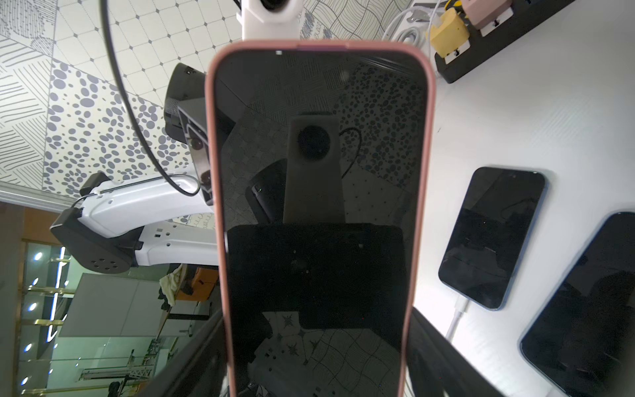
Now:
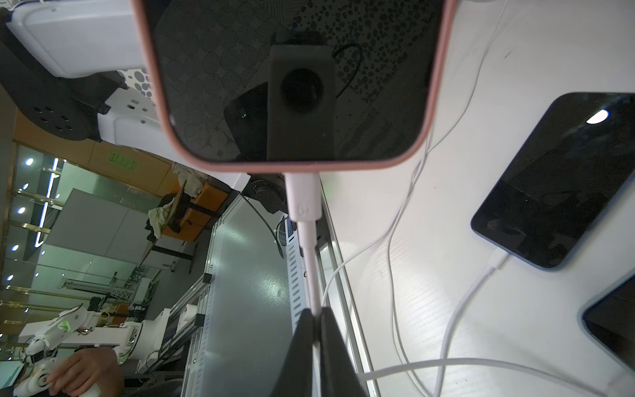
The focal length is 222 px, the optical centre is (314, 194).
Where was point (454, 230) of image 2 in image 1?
[428, 281]
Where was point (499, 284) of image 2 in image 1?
[466, 324]
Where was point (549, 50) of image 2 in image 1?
[465, 129]
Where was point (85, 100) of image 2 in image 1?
[125, 244]
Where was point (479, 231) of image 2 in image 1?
[445, 280]
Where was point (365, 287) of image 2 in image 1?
hidden
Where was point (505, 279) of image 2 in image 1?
[470, 319]
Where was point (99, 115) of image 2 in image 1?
[136, 251]
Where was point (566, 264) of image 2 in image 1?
[505, 304]
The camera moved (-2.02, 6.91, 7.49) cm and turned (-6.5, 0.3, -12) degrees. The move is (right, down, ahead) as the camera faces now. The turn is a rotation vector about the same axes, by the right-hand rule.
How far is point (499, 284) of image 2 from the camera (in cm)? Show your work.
Match in image 1: (466, 324)
Lens distortion: small, but non-square pixels can throw off triangulation
Depth ≈ 19.8 cm
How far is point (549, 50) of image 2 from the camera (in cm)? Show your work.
Match in image 1: (465, 129)
Lens distortion: small, but non-square pixels can throw off triangulation
Depth ≈ 24.2 cm
